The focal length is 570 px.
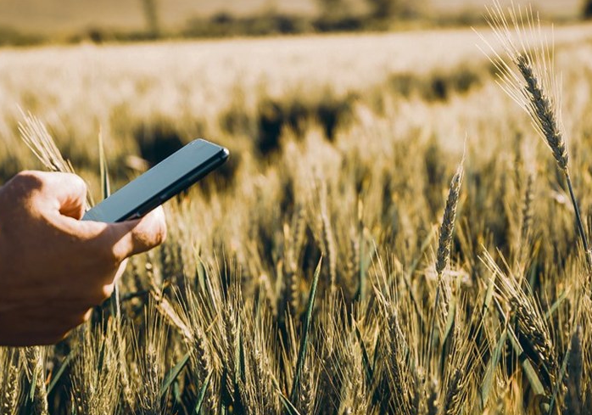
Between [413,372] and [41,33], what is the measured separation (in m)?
33.4

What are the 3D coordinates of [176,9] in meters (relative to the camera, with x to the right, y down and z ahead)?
(-8.87, -14.70, 41.80)

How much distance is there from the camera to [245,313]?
3.03ft

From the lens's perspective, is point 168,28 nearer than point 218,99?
No

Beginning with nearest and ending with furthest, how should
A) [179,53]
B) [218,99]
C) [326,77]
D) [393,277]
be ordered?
[393,277] → [218,99] → [326,77] → [179,53]

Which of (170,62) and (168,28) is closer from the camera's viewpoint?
(170,62)

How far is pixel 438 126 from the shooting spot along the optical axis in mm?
2416

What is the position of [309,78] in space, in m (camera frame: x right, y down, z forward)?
(0.12, -1.17, 5.16)

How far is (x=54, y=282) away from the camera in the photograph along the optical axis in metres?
0.74

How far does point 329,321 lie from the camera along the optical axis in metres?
0.95

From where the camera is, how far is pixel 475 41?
37.3 feet

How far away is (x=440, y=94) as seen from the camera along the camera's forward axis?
5.76 meters

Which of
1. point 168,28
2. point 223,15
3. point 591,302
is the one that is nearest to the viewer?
point 591,302

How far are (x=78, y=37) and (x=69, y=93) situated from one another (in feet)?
75.4

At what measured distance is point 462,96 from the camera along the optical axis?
463 centimetres

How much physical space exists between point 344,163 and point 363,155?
7 centimetres

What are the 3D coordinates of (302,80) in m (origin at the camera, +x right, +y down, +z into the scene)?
(0.05, -1.12, 5.04)

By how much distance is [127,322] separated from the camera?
3.63 feet

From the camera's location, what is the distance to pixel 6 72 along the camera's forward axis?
264 inches

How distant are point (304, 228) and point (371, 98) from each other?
3186mm

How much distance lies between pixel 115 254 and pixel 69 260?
0.20 feet

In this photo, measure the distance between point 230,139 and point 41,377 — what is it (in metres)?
2.42

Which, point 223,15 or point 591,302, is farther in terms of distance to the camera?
point 223,15
